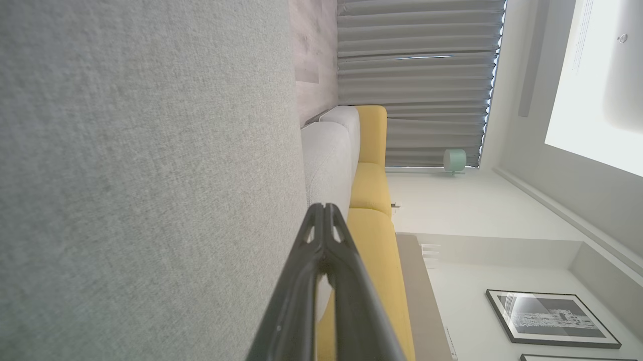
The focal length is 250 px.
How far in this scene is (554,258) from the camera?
1.900 m

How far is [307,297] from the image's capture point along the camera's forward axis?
0.065m

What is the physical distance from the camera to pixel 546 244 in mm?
1872

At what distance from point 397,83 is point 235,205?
3.696 meters

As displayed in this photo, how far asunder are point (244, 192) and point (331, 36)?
3.132 meters

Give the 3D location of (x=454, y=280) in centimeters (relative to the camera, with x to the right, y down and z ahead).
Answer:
(103.5, 69.6, 188.6)

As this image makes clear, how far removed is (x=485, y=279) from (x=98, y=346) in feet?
7.667

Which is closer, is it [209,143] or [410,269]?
[209,143]

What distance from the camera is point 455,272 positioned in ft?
6.466

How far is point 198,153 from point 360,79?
3695 millimetres

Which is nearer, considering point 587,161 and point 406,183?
point 587,161

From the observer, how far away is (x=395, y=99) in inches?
136.18

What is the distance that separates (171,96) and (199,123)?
23mm

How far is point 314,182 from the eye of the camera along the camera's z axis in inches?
27.16

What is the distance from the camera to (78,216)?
0.304 ft

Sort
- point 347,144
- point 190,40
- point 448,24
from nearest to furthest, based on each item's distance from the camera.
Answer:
point 190,40 → point 347,144 → point 448,24

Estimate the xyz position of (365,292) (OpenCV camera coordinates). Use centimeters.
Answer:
(1.1, 2.6, 6.3)

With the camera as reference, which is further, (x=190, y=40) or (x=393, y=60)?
(x=393, y=60)

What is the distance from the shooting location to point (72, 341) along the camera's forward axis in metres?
0.092

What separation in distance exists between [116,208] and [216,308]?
0.338ft

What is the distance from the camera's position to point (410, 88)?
11.050 ft

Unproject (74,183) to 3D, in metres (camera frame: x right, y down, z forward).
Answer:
(-0.095, -0.003, 0.091)

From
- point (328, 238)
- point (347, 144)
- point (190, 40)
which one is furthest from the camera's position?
point (347, 144)
